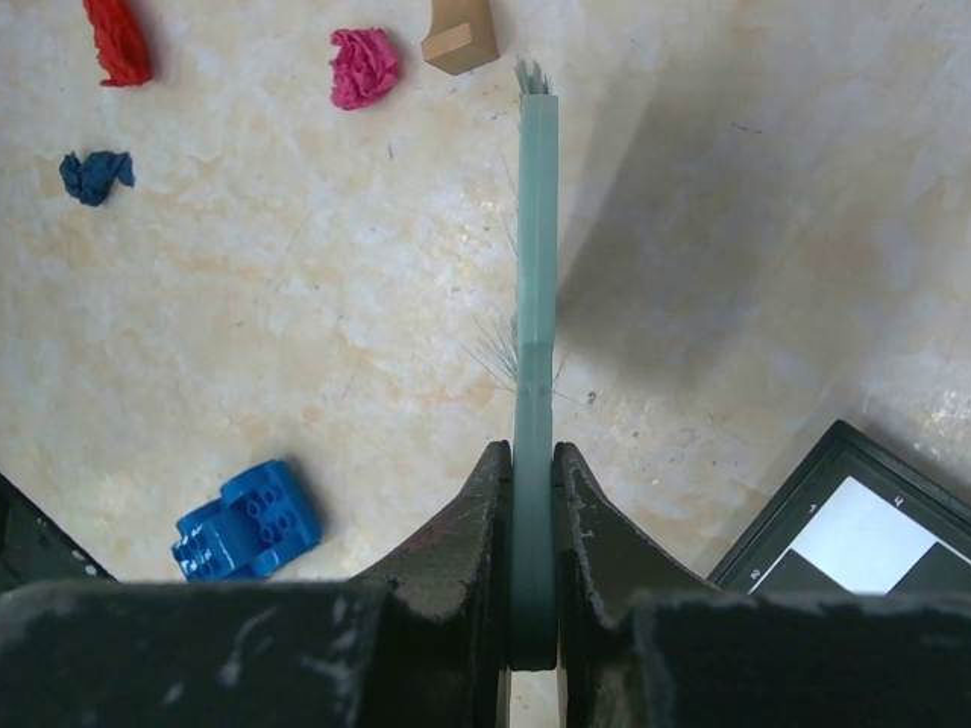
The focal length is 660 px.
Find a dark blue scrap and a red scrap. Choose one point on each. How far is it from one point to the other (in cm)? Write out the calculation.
Dark blue scrap: at (88, 175), depth ≈ 39.9 cm
Red scrap: at (119, 38), depth ≈ 36.5 cm
Offset across the image ≈ 7.9 cm
Depth offset = 39.9 - 36.5 = 3.4 cm
Straight-line distance = √(offset across the image² + depth offset²) = √(7.9² + 3.4²) = 8.6 cm
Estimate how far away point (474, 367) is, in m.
0.32
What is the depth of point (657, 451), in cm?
28.8
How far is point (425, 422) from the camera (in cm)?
33.6
